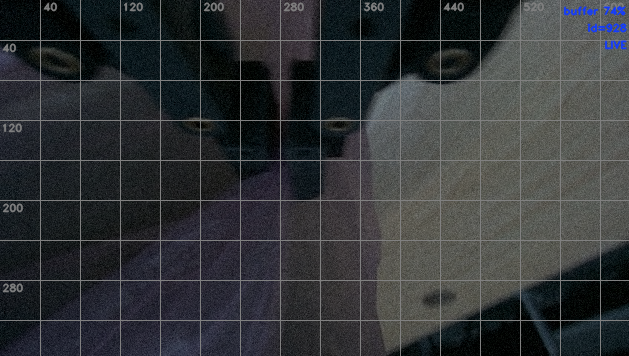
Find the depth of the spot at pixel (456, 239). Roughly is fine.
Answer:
14 inches
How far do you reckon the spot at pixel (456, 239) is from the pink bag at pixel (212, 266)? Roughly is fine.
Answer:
13 inches
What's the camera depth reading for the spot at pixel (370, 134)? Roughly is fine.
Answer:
10 inches
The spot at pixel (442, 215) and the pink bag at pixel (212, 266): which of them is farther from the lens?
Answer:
the spot at pixel (442, 215)
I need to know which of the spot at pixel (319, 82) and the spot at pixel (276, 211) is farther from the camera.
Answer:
the spot at pixel (276, 211)
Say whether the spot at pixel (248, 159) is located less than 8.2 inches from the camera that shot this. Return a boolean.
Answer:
true
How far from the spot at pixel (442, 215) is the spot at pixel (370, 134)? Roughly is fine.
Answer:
5 inches
